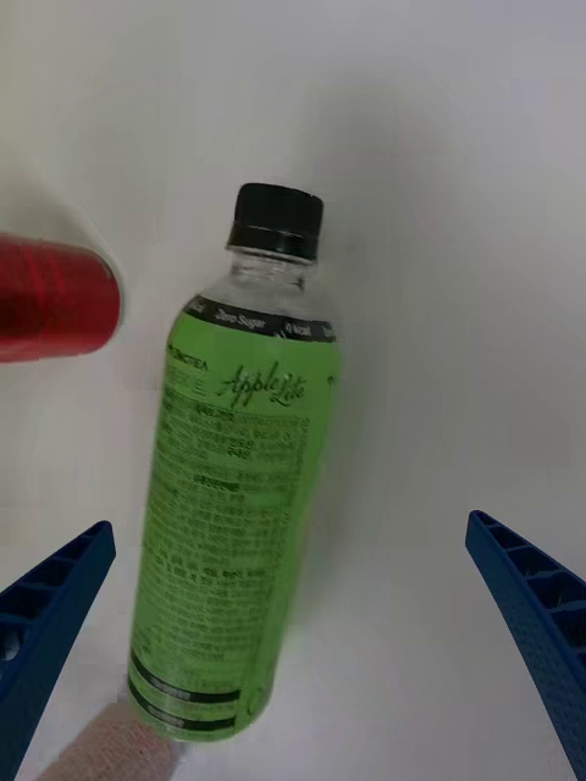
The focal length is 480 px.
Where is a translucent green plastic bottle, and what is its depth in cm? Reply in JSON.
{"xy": [238, 513], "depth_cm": 15.8}
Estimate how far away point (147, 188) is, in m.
0.219
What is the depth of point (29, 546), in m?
0.282
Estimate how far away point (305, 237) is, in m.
0.161
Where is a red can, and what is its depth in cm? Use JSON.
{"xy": [55, 298], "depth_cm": 19.3}
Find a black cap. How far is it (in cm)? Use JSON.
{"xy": [280, 219], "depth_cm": 15.6}
